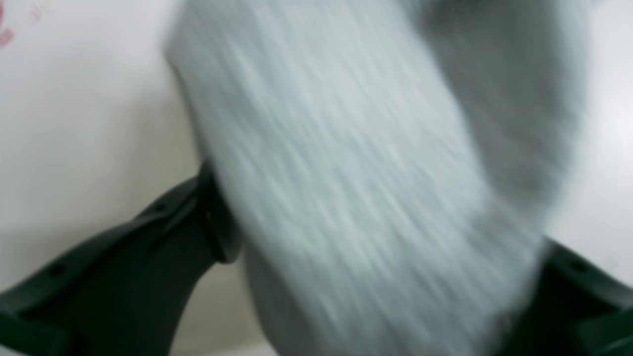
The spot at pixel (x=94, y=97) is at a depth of 18.4 centimetres.
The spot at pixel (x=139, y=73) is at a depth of 18.2 centimetres.
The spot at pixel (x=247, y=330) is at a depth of 17.3 centimetres.
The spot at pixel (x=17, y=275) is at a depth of 18.7 centimetres.
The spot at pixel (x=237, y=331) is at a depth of 17.3 centimetres.
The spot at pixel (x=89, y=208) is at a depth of 18.0 centimetres.
